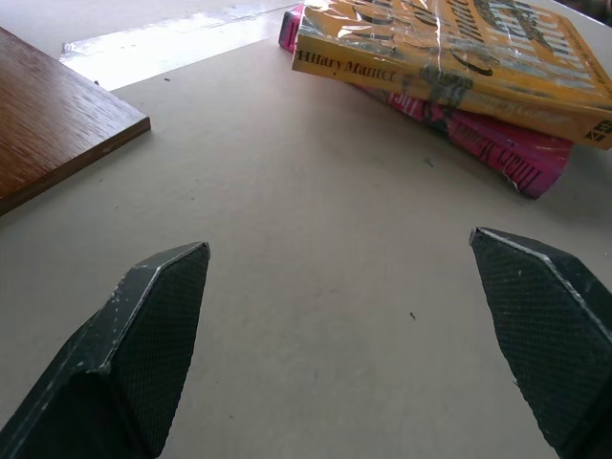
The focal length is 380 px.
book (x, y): column 420, row 80
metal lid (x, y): Not in frame.
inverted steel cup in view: No.
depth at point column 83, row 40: 224 millimeters.
